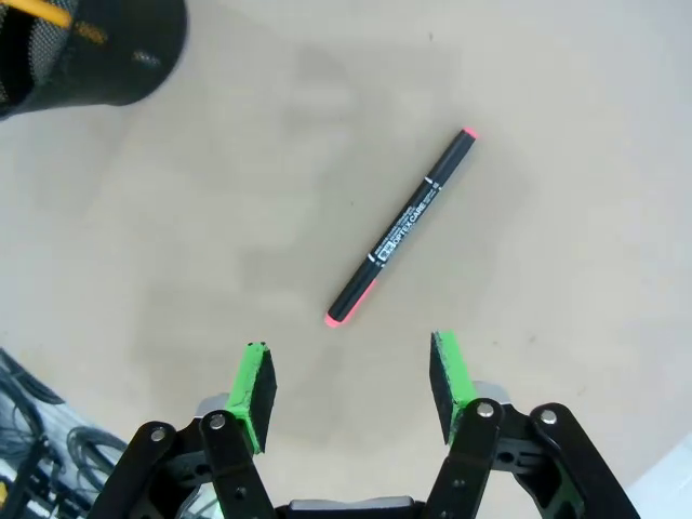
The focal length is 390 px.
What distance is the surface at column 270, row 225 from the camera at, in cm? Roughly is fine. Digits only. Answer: 21
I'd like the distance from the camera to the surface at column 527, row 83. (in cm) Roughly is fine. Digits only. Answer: 18
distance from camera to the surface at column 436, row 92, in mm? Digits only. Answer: 182
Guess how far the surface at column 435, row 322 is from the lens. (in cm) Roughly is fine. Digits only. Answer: 23
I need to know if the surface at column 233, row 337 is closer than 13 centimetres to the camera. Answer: No
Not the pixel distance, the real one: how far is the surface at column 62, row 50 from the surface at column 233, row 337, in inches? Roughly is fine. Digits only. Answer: 8
